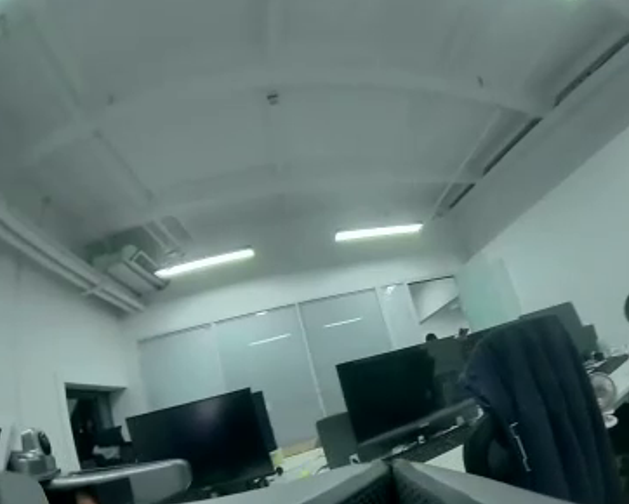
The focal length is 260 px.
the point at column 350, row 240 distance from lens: 4.50 metres
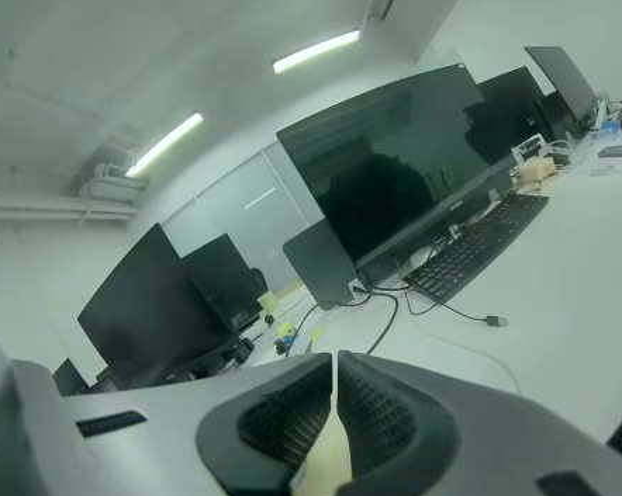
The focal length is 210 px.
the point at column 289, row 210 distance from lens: 3.16 metres
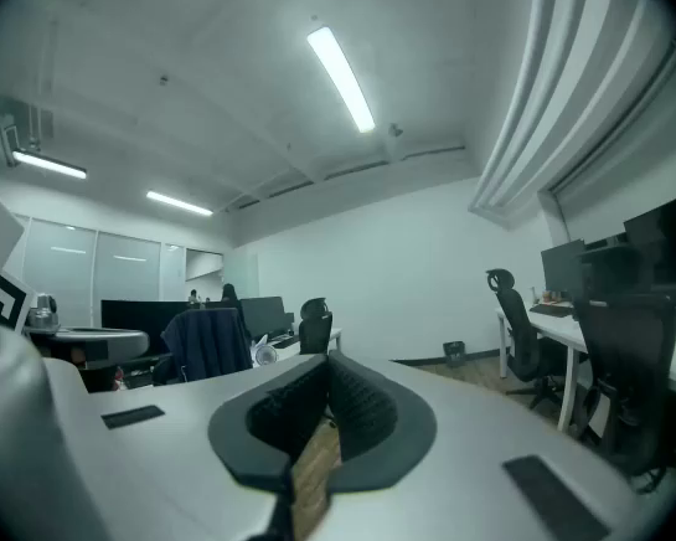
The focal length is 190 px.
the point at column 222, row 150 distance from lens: 2.59 metres
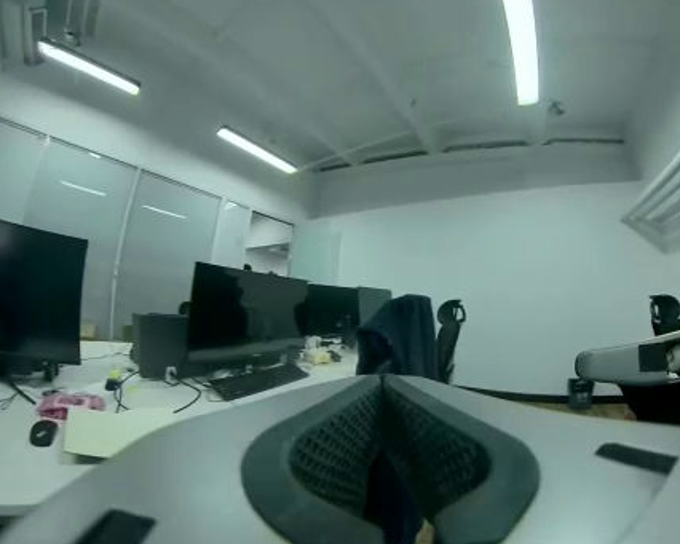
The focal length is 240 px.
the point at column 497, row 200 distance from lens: 2.91 metres
